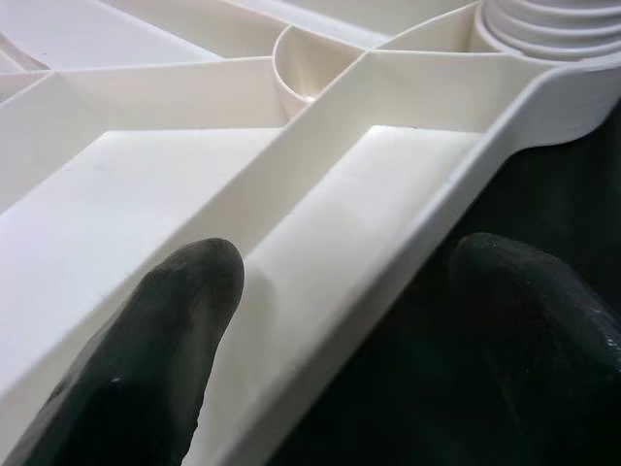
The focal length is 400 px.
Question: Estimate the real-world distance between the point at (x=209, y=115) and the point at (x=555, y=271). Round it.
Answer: Around 0.15 m.

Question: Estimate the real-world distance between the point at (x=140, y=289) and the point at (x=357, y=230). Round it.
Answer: Around 0.07 m.

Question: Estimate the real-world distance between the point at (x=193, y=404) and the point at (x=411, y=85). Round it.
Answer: Around 0.12 m.

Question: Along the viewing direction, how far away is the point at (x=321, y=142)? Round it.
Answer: Close to 0.14 m.

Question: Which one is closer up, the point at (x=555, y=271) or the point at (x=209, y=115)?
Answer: the point at (x=555, y=271)

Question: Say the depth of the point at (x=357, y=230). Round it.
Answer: Around 0.12 m.

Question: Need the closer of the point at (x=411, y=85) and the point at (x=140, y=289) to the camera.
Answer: That's the point at (x=140, y=289).

